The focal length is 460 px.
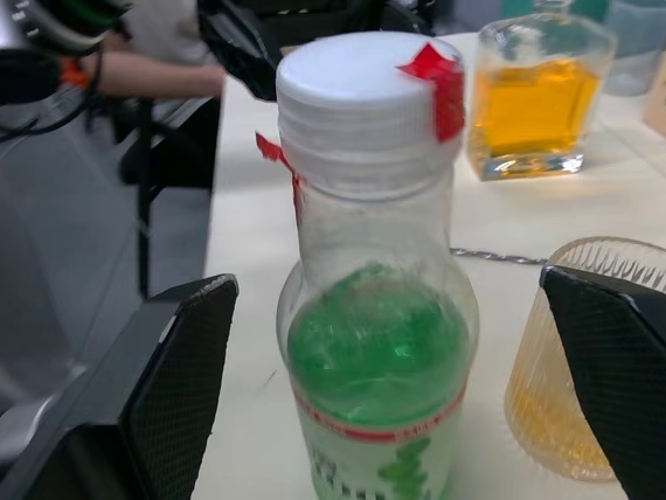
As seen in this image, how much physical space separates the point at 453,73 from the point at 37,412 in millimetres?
425

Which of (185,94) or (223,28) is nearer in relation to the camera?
(223,28)

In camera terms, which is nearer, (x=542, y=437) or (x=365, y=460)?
(x=365, y=460)

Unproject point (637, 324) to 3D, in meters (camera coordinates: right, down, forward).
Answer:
(0.047, 0.011, 0.068)

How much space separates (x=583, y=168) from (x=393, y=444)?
357 mm

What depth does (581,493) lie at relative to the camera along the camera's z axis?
203 mm

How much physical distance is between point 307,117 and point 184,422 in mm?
54

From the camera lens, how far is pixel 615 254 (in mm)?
196

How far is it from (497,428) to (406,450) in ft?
0.360

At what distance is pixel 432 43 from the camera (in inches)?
3.55

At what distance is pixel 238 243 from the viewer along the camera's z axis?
0.346 m

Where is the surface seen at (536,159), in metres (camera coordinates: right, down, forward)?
(0.174, -0.077, 0.386)

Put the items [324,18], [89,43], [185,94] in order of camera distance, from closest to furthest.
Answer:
[324,18] < [89,43] < [185,94]

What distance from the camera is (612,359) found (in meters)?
0.075

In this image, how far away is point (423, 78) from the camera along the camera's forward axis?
0.078 m

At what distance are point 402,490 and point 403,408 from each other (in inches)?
1.83

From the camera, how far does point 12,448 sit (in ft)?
1.162

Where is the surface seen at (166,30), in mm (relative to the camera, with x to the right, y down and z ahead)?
(-364, -480, 1015)

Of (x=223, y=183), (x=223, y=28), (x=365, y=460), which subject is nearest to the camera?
(x=365, y=460)

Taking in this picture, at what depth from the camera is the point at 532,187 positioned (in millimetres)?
385

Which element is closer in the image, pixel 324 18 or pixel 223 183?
pixel 324 18

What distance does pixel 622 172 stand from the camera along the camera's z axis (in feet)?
1.290

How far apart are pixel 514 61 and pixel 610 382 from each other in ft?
1.067
